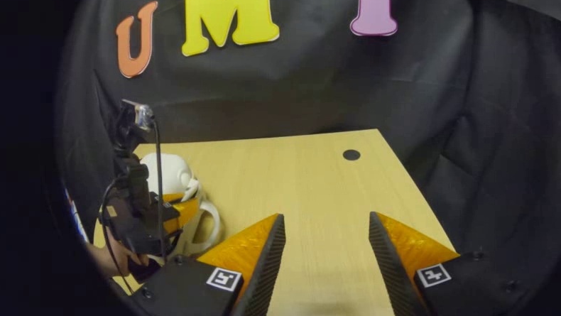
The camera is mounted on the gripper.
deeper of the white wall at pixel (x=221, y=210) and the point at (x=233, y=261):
White wall not found.
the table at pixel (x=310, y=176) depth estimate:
24.8 in.
